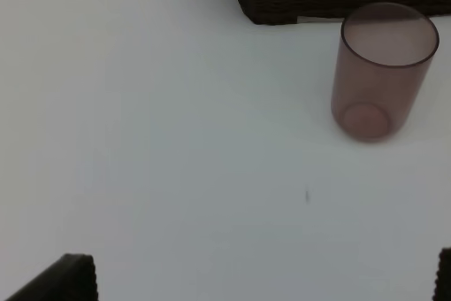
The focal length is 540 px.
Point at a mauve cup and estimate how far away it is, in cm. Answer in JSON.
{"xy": [384, 72], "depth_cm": 37.5}
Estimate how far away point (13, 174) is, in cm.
43.6
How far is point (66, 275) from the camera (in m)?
0.102
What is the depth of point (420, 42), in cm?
39.7
